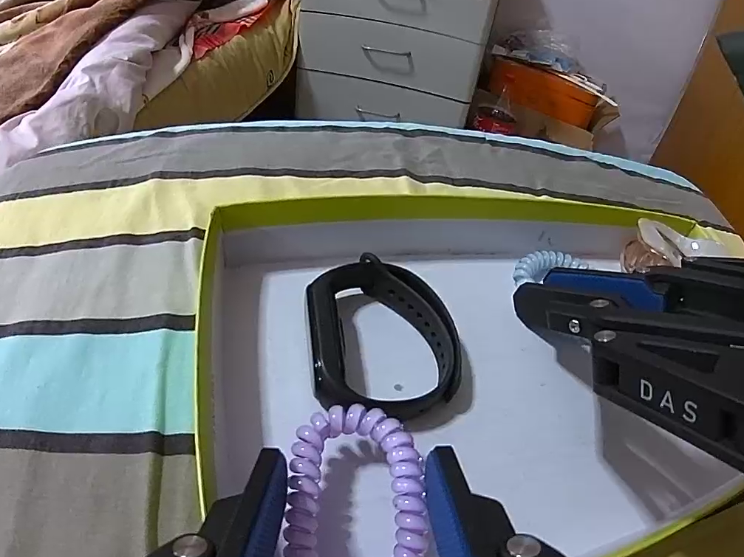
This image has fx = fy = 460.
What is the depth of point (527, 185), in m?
0.262
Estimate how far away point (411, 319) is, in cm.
17.8
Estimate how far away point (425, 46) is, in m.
0.757
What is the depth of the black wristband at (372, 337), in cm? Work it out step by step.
Actual size ≈ 5.2 cm
Endpoints: (310, 343), (455, 330)
Size in pixels = √((455 − 310)² + (343 − 330)²) = 146 px
Distance = focal length × actual size / size in pixels = 460 × 5.2 / 146 = 16.4 cm
